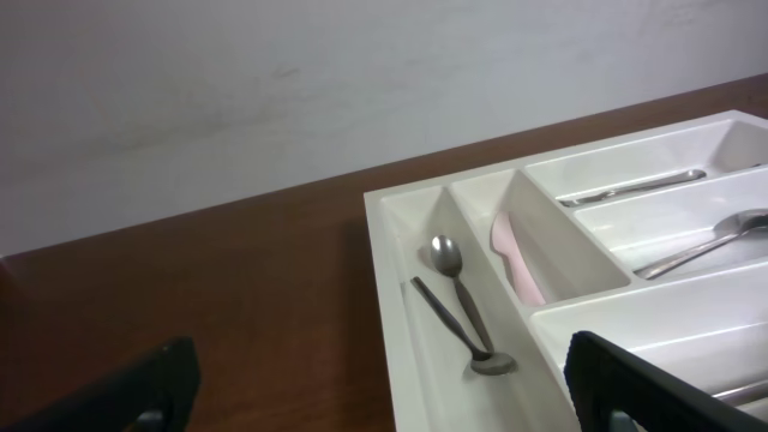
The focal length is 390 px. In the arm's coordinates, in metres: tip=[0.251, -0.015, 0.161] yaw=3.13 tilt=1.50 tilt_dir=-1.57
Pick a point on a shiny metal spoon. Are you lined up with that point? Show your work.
Shiny metal spoon: pixel (447, 253)
Where the gripper would land if lowered vertically: below the picture
Gap right in the picture ≈ 0.033 m
Gap up in the picture ≈ 0.240 m
Picture right, in the arm's axes = (cos(yaw), sin(yaw)) = (cos(3.13), sin(3.13)) = (-1.000, 0.012)
Picture up, in the arm's axes = (-sin(yaw), cos(yaw)) = (-0.012, -1.000)
Move = gap right * picture right + gap up * picture up = 0.033 * (-1.000, 0.012) + 0.240 * (-0.012, -1.000) = (-0.036, -0.240) m
New position = tip + move = (0.251, -0.015) + (-0.036, -0.240) = (0.215, -0.255) m
Length of the move = sqrt((-0.036)^2 + (-0.240)^2) = 0.243 m
Lined up (within 0.02 m)? 0.243 >= 0.02, so no
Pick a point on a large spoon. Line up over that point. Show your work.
Large spoon: pixel (492, 364)
Where the gripper would land if lowered vertically: below the picture
Gap right in the picture ≈ 0.047 m
Gap up in the picture ≈ 0.117 m
Picture right, in the arm's axes = (cos(yaw), sin(yaw)) = (cos(3.13), sin(3.13)) = (-1.000, 0.012)
Picture up, in the arm's axes = (-sin(yaw), cos(yaw)) = (-0.012, -1.000)
Move = gap right * picture right + gap up * picture up = 0.047 * (-1.000, 0.012) + 0.117 * (-0.012, -1.000) = (-0.048, -0.116) m
New position = tip + move = (0.251, -0.015) + (-0.048, -0.116) = (0.203, -0.131) m
Length of the move = sqrt((-0.048)^2 + (-0.116)^2) = 0.126 m
Already lined up (within 0.02 m)? 0.126 >= 0.02, so no
